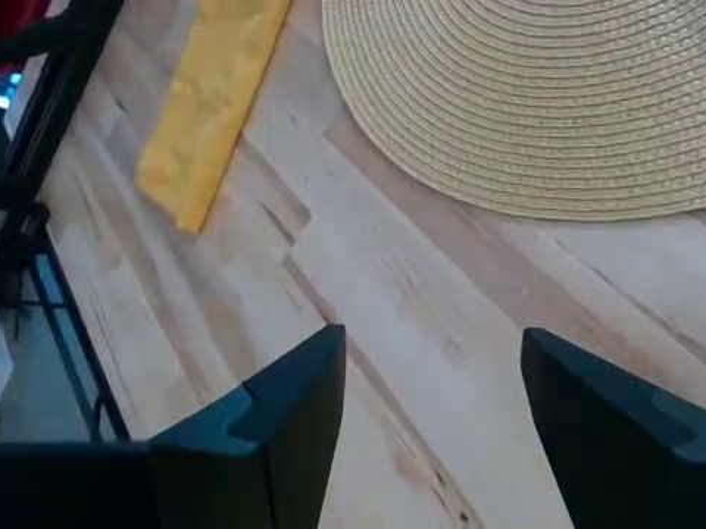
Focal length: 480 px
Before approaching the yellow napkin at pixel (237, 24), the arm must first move 5.3 inches left and 4.1 inches up.
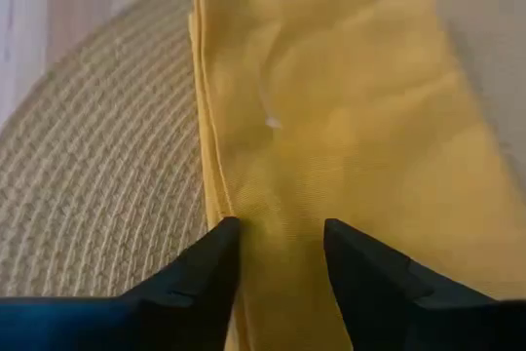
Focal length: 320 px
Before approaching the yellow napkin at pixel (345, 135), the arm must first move 1.1 inches right and 1.1 inches up.
